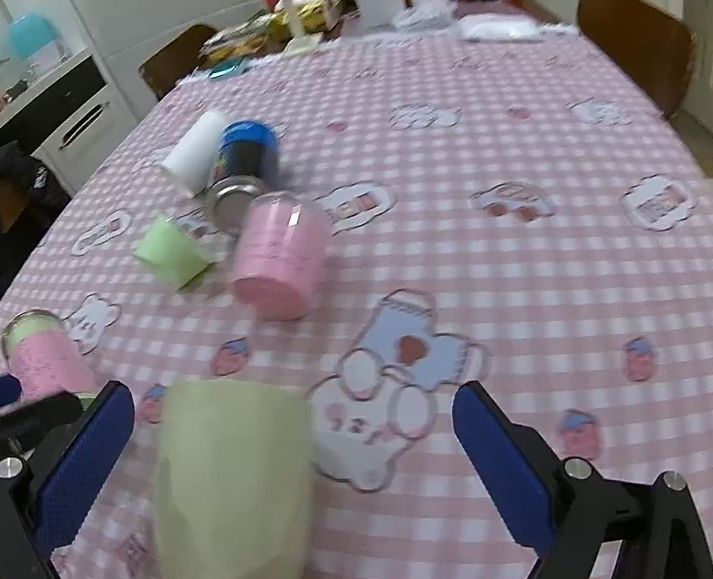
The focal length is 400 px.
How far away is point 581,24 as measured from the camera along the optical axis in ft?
2.155

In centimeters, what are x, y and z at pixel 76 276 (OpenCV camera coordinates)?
(-31.1, -1.2, 36.8)

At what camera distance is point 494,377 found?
0.224 m

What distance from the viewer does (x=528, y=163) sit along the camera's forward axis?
1.098 feet

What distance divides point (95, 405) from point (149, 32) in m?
1.521

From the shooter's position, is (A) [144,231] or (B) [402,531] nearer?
(B) [402,531]

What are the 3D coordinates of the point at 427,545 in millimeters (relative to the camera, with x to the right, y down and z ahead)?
(41, 129, 172)

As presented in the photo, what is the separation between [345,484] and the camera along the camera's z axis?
0.201 meters

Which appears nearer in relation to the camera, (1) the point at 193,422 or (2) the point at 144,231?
(1) the point at 193,422

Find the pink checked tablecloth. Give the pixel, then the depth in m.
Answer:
(520,266), 0.268 m

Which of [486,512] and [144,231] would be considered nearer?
[486,512]

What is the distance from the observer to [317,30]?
71.4 cm

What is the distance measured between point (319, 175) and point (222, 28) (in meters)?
1.100

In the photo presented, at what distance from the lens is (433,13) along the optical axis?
0.601m

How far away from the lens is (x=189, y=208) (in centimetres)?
39.6

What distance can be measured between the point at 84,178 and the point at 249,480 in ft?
4.801

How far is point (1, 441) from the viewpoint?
0.088 meters

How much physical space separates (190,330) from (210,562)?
0.647ft
